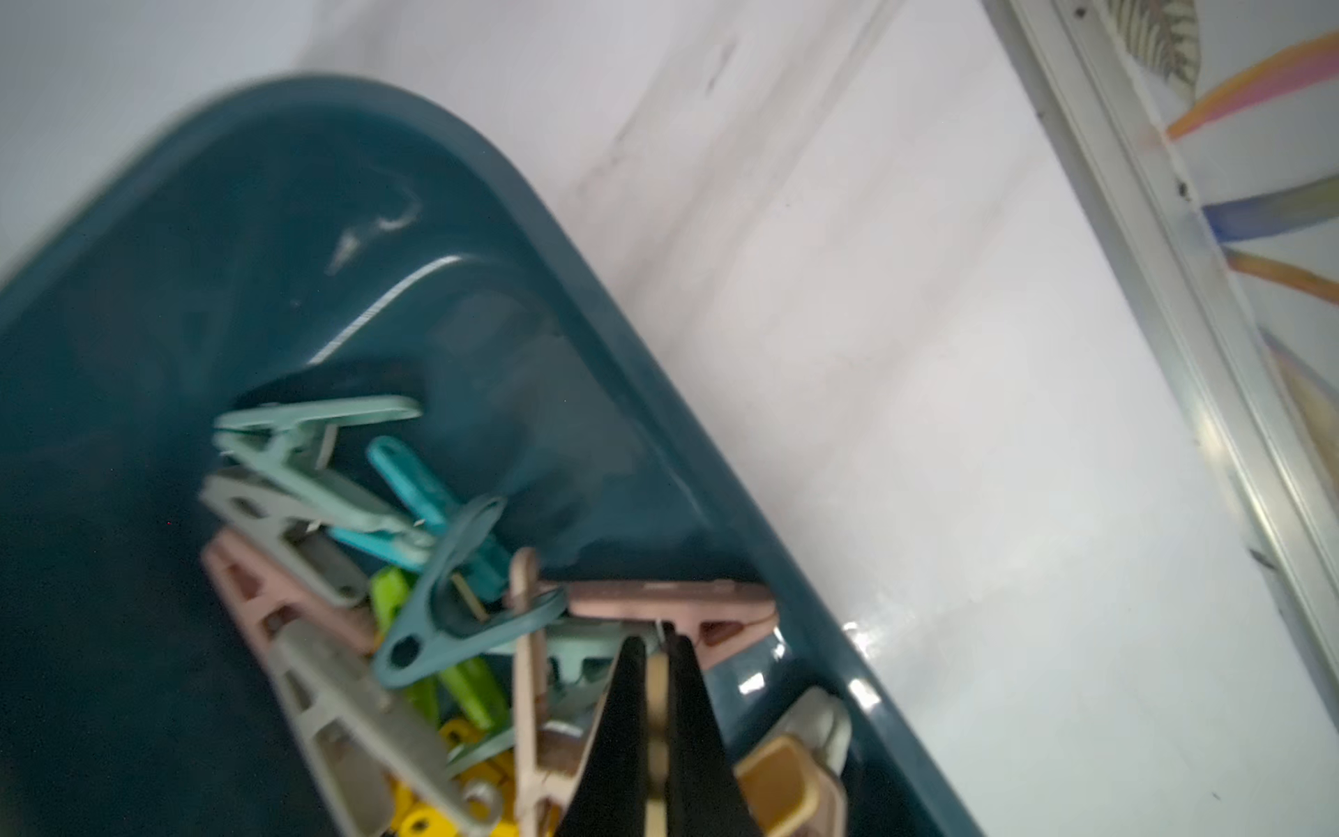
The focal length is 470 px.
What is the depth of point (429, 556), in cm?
12.7
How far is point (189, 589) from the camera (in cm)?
13.7
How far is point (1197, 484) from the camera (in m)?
0.136
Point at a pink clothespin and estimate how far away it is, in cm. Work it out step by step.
Pixel: (262, 594)
Opposite edges: (256, 654), (299, 582)
Span in the image = √((299 - 256)² + (654 - 582)²) = 84 px
Actual span ≈ 2.4 cm
Depth = focal length × actual span / span in the image = 470 × 2.4 / 84 = 13.4 cm
